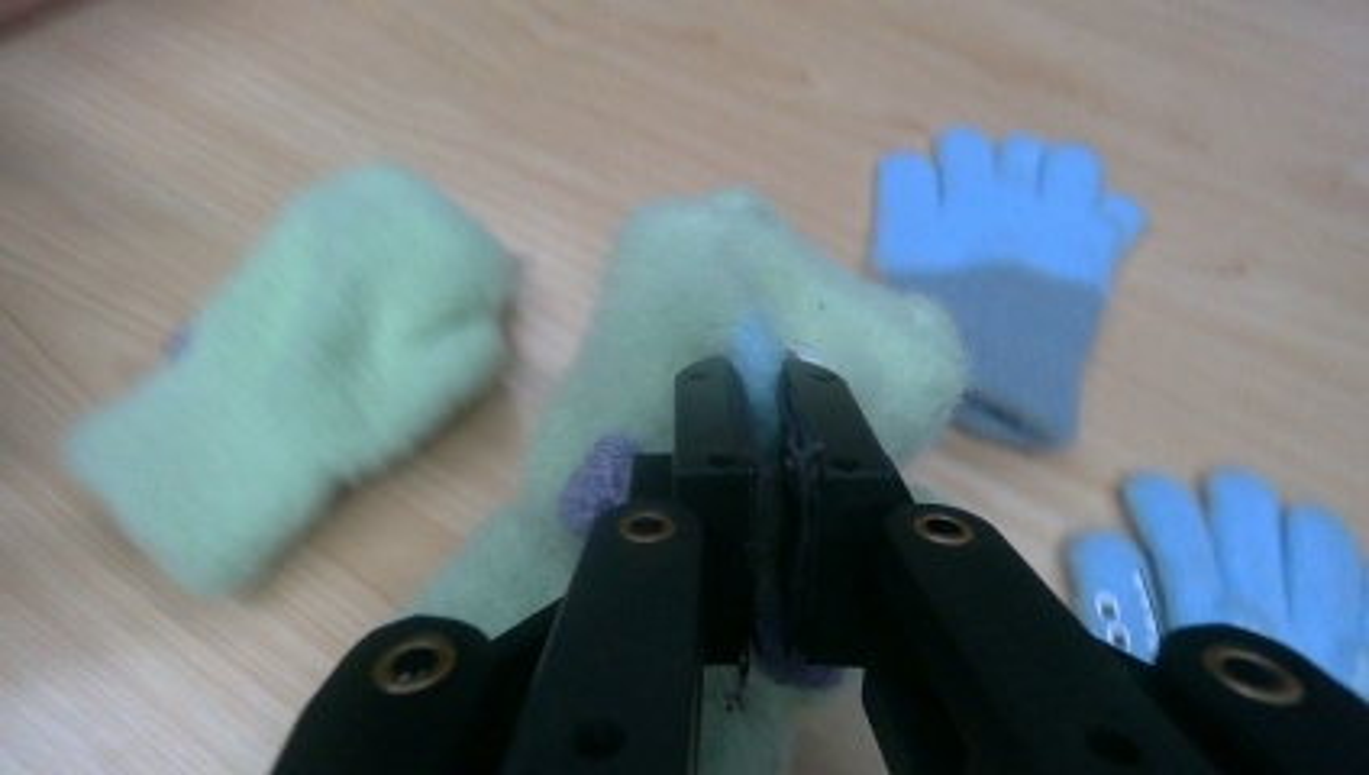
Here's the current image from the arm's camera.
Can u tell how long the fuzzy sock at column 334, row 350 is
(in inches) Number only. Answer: 4
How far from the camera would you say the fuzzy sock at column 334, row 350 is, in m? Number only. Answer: 0.17
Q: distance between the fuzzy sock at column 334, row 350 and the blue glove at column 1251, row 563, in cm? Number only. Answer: 23
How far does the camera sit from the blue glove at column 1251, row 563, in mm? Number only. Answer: 175
